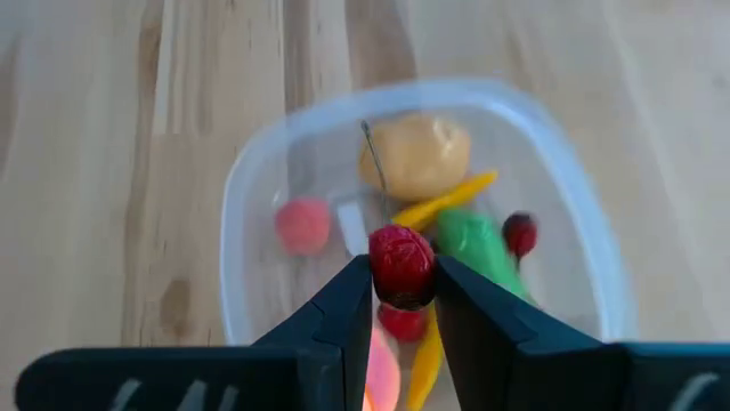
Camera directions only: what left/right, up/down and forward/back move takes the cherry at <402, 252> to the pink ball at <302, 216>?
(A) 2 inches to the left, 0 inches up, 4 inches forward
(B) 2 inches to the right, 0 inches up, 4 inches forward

(A)

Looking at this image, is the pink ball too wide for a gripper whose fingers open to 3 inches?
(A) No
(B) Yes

(A)

